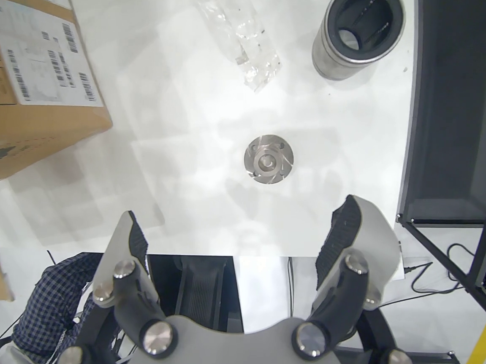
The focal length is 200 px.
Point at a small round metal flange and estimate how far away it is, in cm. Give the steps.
Location: (268, 159)
Edges: (251, 141), (286, 177)
Apparent size = √((286 - 251)² + (177 - 141)²) = 50 px
True size ≈ 5.8 cm
Depth = focal length × true size / apparent size = 200 × 5.8 / 50 = 23.2 cm
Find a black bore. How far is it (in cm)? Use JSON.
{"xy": [357, 31], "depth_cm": 16.7}
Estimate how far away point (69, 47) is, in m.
0.207
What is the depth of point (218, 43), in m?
0.202
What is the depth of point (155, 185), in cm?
28.3
